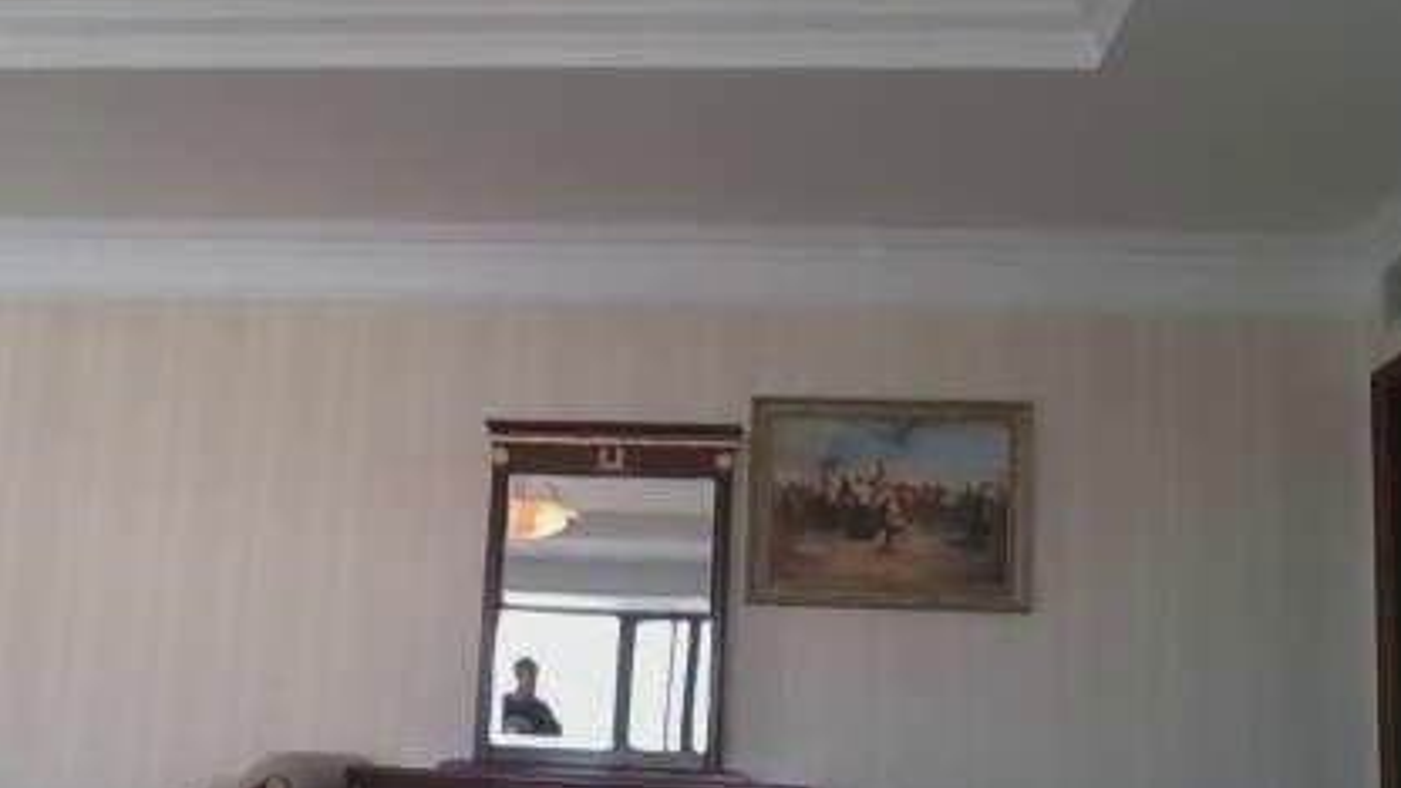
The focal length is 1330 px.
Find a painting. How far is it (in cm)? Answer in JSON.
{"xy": [894, 503], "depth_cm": 385.5}
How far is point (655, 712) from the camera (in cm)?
380.3
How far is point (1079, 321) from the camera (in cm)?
389.6
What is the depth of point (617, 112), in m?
3.29
